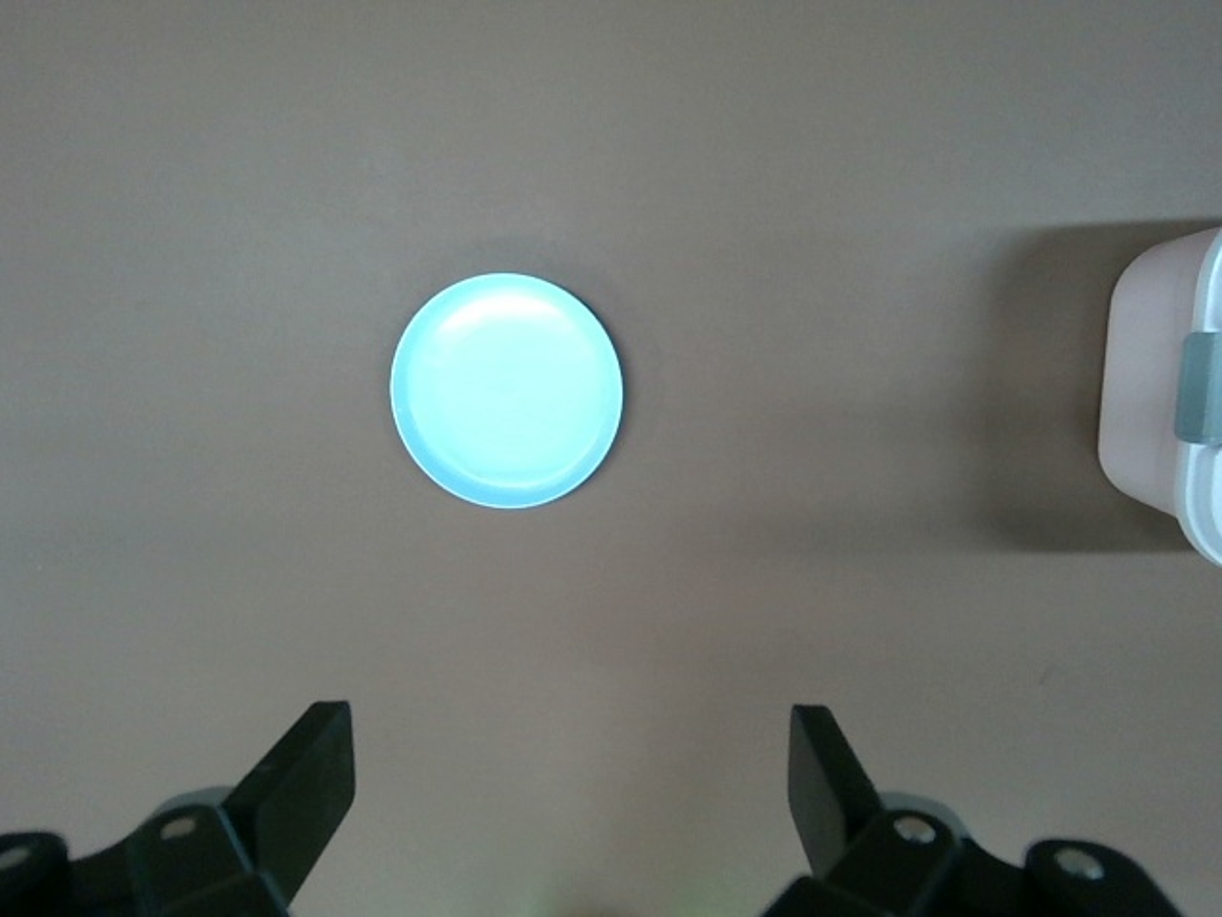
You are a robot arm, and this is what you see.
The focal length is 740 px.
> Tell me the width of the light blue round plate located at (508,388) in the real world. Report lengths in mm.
185
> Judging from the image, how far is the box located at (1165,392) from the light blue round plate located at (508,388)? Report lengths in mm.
457
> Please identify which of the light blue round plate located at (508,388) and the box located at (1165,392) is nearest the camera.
box
